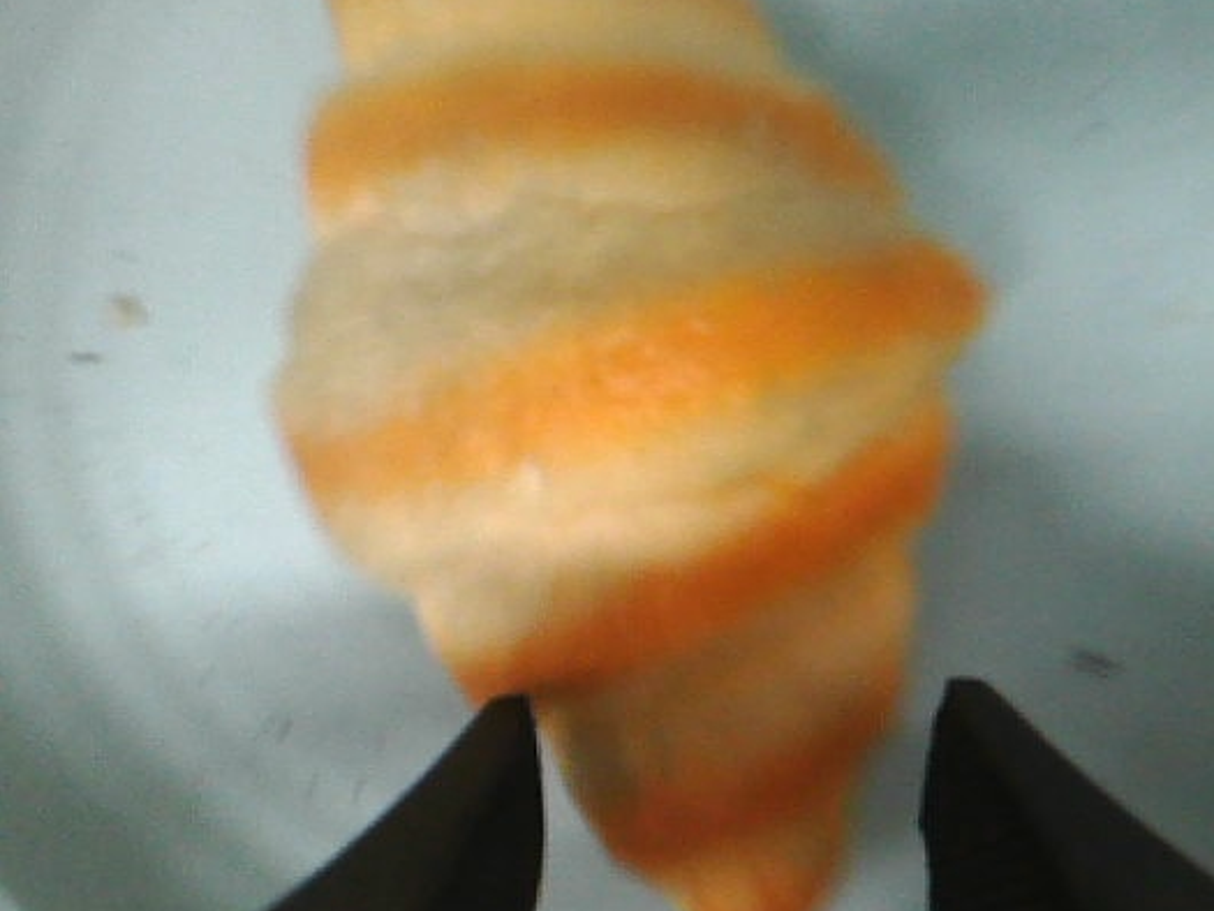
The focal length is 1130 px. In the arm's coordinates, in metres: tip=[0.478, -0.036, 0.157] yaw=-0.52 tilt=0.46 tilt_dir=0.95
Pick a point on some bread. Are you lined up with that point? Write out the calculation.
Bread: at (609, 433)
Spot straight below the gripper: (749, 760)
Offset right in the picture ~ -0.015 m
Offset up in the picture ~ 0.035 m
Picture right, in the arm's axes = (cos(yaw), sin(yaw)) = (cos(-0.52), sin(-0.52)) = (0.868, -0.497)
Picture up, in the arm's axes = (-sin(yaw), cos(yaw)) = (0.497, 0.868)
Move = offset right * picture right + offset up * picture up = -0.015 * (0.868, -0.497) + 0.035 * (0.497, 0.868) = (0.004, 0.038) m
Target = tip + move = (0.478, -0.036) + (0.004, 0.038) = (0.482, 0.002) m
Length of the move = sqrt(0.004**2 + 0.038**2) = 0.038 m
Lined up (within 0.02 m)? 0.038 >= 0.02, so no
